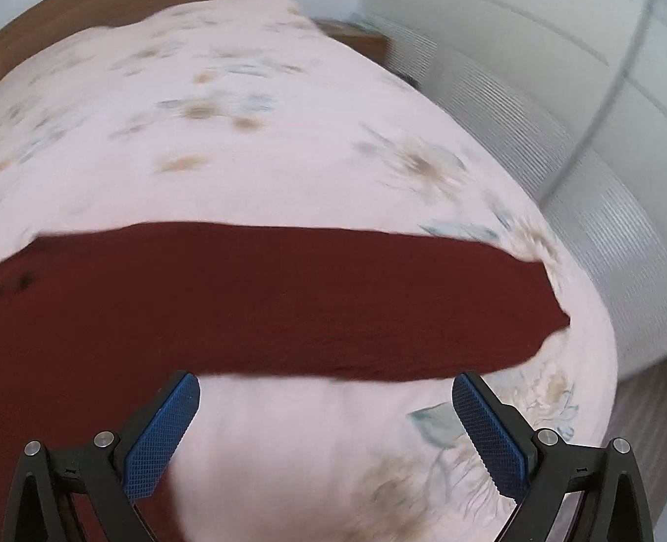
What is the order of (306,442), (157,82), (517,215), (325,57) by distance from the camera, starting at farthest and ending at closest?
(325,57), (157,82), (517,215), (306,442)

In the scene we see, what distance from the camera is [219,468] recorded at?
187mm

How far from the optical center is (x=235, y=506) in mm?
171

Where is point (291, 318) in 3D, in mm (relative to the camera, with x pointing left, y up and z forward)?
(36, -40, 254)

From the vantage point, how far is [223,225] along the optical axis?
11.79 inches

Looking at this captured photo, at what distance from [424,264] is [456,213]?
110 millimetres

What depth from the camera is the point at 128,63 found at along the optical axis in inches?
24.85

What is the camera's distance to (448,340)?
261 mm

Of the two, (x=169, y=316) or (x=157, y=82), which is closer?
(x=169, y=316)

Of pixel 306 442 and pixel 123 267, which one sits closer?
pixel 306 442

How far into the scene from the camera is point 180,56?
627 mm

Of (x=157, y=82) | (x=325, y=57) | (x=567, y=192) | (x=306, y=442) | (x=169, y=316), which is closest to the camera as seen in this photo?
(x=306, y=442)

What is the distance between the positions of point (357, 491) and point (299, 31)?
3.861ft

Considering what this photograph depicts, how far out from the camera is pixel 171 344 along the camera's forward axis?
0.739 ft

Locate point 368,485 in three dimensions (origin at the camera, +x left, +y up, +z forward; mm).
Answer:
(-28, -167, 192)

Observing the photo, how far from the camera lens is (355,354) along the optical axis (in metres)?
0.244

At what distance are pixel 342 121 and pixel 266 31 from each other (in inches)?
27.97

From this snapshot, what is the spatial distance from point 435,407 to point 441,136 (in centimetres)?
43.3

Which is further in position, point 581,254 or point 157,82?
point 581,254

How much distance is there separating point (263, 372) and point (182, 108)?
1.605 ft

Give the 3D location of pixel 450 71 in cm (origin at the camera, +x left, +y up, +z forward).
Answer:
(-55.5, 95.6, 113.5)

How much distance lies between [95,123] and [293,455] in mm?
685

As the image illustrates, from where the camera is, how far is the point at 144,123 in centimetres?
41.7
